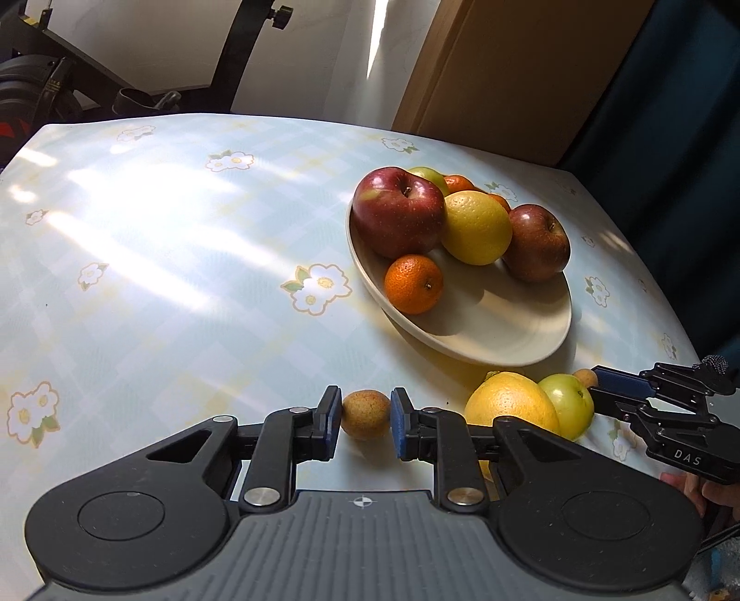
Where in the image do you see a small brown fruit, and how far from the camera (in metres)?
(365, 413), 0.146 metres

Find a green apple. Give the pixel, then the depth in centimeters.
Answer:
(566,402), 18.3 centimeters

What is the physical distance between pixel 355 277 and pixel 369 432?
126mm

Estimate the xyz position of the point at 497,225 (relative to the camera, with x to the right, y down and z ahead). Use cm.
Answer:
(9.9, -6.5, 23.9)

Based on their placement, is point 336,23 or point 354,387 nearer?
point 354,387

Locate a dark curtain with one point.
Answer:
[684, 115]

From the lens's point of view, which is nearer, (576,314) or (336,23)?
(576,314)

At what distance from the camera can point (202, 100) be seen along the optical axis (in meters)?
0.581

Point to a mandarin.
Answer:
(413, 285)

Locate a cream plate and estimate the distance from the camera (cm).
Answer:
(490, 337), 24.2 cm

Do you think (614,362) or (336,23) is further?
(336,23)

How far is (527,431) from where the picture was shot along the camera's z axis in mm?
88

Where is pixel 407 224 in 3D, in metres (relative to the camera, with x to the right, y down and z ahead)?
(0.027, -0.056, 0.213)

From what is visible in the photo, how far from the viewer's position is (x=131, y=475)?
0.058 m

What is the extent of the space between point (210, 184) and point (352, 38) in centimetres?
73.2

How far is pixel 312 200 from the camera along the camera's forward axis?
28.1 cm

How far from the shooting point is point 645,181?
0.445m

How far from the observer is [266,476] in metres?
0.069

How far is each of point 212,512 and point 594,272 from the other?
17.17 inches

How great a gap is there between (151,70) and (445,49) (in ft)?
2.750

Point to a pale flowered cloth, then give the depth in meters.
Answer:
(162, 258), 0.210 meters

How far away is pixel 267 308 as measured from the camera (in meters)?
0.212

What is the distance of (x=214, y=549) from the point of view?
4.4 centimetres
